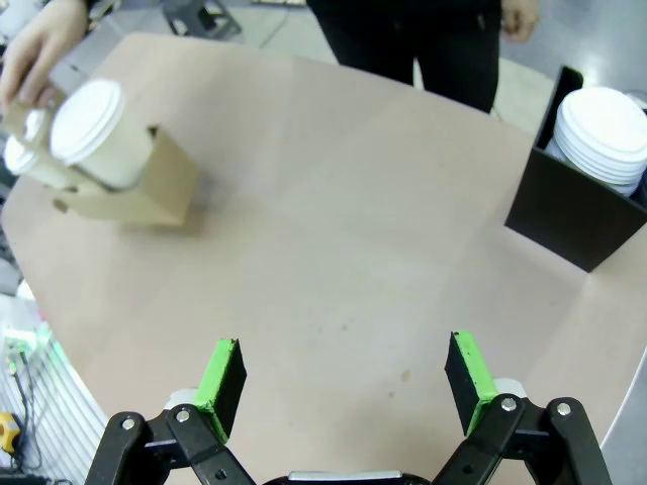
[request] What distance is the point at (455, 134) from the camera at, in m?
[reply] Approx. 0.413 metres.
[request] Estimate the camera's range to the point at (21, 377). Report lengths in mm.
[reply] Approx. 631 millimetres.
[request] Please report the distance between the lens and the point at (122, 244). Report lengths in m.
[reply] Approx. 0.504 metres.
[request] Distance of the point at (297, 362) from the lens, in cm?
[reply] Approx. 37.2 centimetres.
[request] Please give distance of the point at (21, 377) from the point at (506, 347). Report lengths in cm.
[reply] Approx. 97.8 centimetres.
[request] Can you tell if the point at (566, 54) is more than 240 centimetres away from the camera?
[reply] No.
